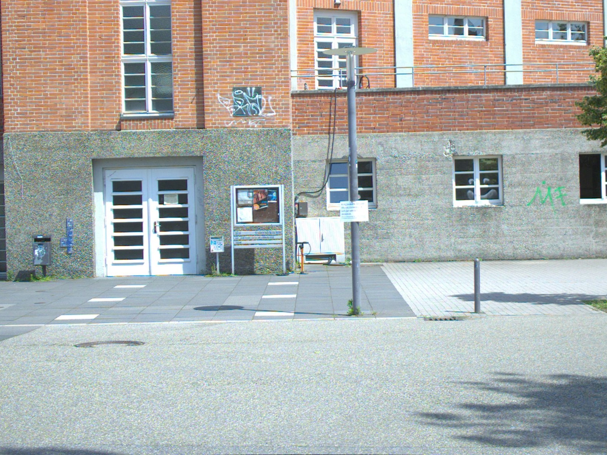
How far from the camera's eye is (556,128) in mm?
30266

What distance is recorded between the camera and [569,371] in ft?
37.3

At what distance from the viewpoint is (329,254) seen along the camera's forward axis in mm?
30107

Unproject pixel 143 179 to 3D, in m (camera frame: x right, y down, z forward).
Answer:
(-3.42, -1.02, 27.84)

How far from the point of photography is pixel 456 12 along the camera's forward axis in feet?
109

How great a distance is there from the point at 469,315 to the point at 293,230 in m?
8.65

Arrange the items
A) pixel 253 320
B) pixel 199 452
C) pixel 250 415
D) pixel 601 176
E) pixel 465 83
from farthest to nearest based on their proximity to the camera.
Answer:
pixel 601 176, pixel 465 83, pixel 253 320, pixel 250 415, pixel 199 452

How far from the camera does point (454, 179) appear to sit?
30.3 meters

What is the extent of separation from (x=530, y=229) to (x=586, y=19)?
761cm

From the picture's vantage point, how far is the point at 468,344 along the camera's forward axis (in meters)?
14.2

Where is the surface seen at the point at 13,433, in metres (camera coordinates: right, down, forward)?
(-1.89, 1.34, 8.49)

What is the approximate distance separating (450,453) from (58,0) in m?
21.5

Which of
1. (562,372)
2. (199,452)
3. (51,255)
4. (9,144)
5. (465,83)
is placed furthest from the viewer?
(465,83)

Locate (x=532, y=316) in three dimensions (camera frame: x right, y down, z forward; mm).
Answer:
(3262, 1253, 18495)

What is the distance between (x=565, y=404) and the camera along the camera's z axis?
9.74m

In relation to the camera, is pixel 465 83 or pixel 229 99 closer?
pixel 229 99

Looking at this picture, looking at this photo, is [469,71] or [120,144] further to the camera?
[469,71]

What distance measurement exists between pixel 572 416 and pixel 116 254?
19574mm

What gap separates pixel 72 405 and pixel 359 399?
2.17 metres

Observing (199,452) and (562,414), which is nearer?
(199,452)

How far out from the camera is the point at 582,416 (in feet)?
30.1

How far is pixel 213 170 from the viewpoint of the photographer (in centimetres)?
2773

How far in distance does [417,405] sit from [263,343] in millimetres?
5262
